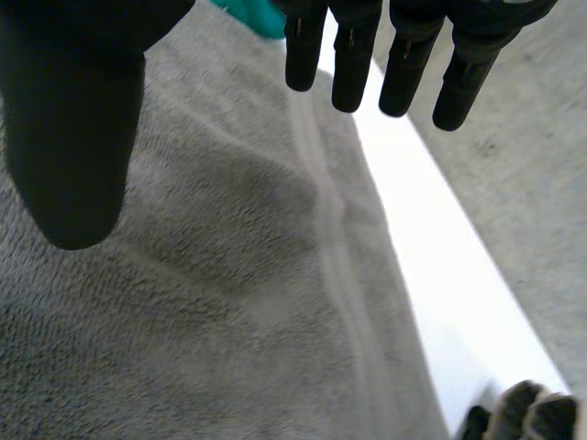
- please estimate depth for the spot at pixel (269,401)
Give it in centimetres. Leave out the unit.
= 17.6
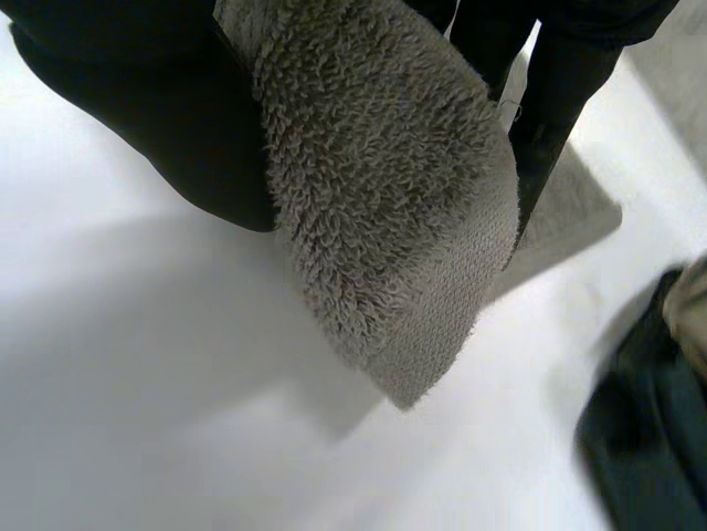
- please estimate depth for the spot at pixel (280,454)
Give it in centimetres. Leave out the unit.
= 15.3
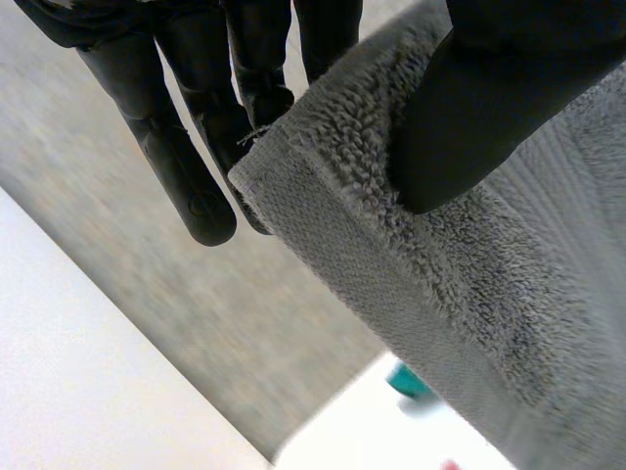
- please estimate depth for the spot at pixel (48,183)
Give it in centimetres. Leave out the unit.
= 66.6
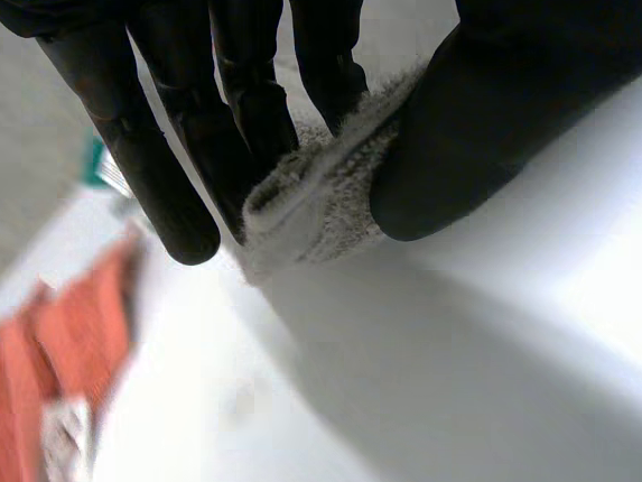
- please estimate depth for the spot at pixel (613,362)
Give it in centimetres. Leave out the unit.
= 14.7
